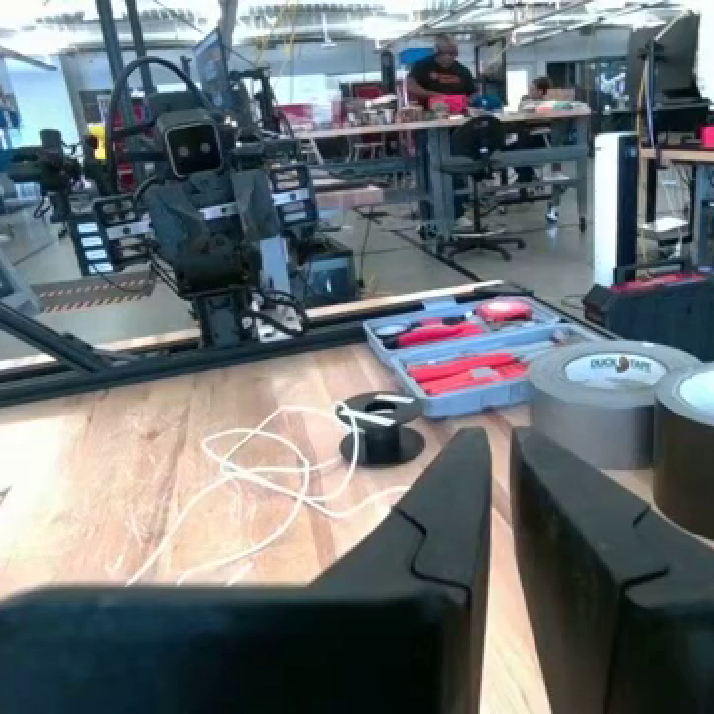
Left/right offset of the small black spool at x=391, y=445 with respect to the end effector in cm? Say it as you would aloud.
Five centimetres left
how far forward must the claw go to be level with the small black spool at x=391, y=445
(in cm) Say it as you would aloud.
Thirty-four centimetres
